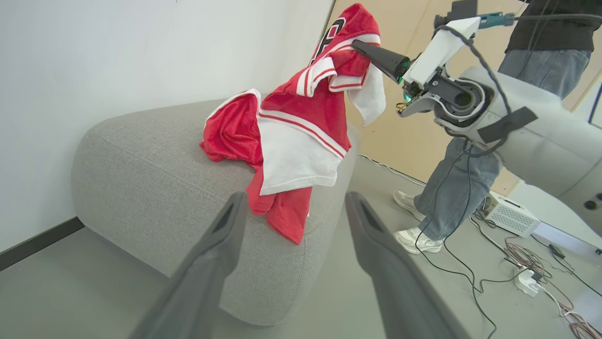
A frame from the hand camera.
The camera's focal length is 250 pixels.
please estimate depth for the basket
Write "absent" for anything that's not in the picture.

absent

Find the white power strip. Give the pixel, then the depth in centimetres. Write "absent" for anything that's not in the picture.

column 526, row 282, 101.3 cm

Locate the person and estimate the distance from the camera (centimetres). Write "absent" for anything that's not in the picture.

column 462, row 176, 94.1 cm

How far is the small white box from where the picture was taken? Write "absent" for anything that's not in the picture.

147.5 cm

